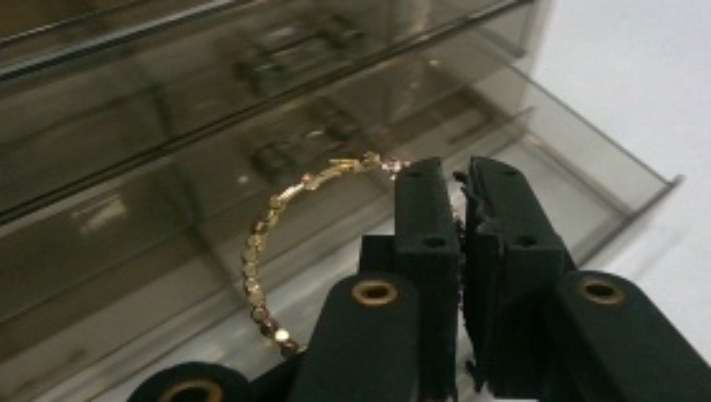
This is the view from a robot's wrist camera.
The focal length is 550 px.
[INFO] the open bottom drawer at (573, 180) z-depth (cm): 23.1
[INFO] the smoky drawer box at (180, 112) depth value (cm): 13.9
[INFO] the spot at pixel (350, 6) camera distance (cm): 14.9
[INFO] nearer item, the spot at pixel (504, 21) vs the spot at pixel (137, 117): spot at pixel (137, 117)
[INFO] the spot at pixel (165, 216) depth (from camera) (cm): 15.7
